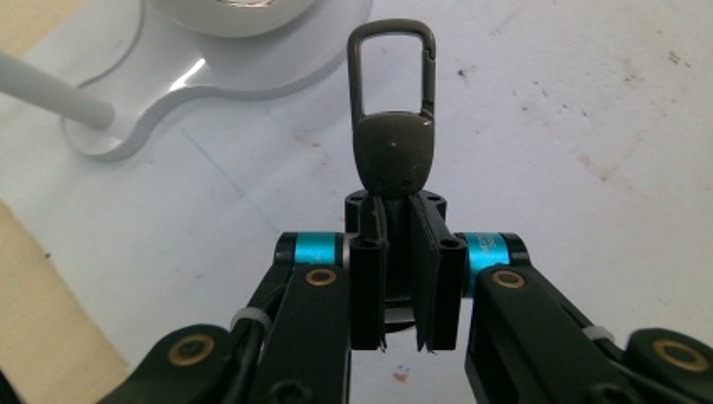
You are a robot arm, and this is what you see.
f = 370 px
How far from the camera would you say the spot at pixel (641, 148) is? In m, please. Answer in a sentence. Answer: It's 0.244 meters away.
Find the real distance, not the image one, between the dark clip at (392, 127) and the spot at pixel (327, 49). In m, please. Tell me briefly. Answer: Best guess: 0.170 meters.
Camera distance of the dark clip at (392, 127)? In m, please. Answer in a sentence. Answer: That's 0.106 meters.
